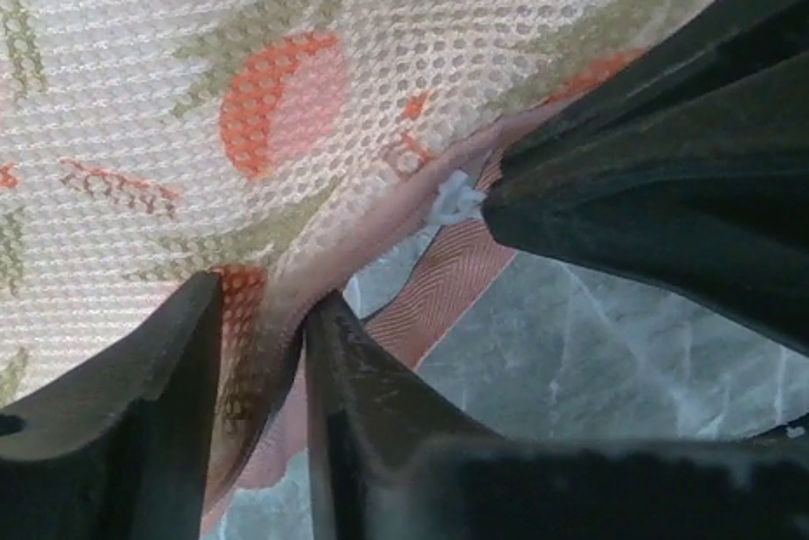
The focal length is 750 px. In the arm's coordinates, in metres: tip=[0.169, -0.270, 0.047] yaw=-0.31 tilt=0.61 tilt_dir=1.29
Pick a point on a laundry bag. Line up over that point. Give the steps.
Laundry bag: at (80, 6)
Going straight down, the gripper lands at: (263, 289)
Error right in the image ~ -0.029 m
Error up in the image ~ 0.055 m
Image right, in the arm's axes = (cos(yaw), sin(yaw)) = (cos(-0.31), sin(-0.31)) = (0.952, -0.305)
Image up, in the arm's axes = (-sin(yaw), cos(yaw)) = (0.305, 0.952)
Move = error right * image right + error up * image up = -0.029 * (0.952, -0.305) + 0.055 * (0.305, 0.952) = (-0.011, 0.061) m
Target = tip + move = (0.169, -0.270) + (-0.011, 0.061) = (0.158, -0.209) m
Distance to move = sqrt((-0.011)**2 + 0.061**2) = 0.062 m
Lined up before the move (within 0.02 m)? 0.062 >= 0.02, so no
